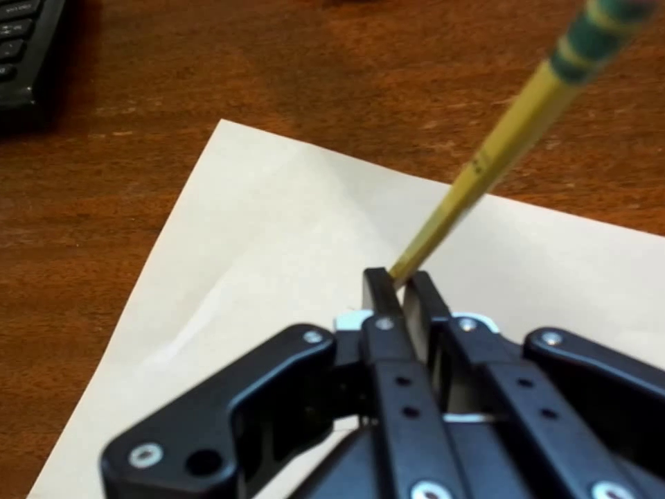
**Question:** Of the two, pixel x=300, y=44 and pixel x=508, y=228, which one is farther back?
**Answer:** pixel x=300, y=44

**Question:** Of the two, pixel x=448, y=406 and pixel x=330, y=107, which one is farther back?
**Answer:** pixel x=330, y=107

**Question:** Of the two, pixel x=97, y=51 and pixel x=337, y=107, which one is farther back?
**Answer:** pixel x=97, y=51

**Question:** Estimate how far from the lens pixel x=38, y=30 is. Answer in inches.
**Answer:** 11.7 inches

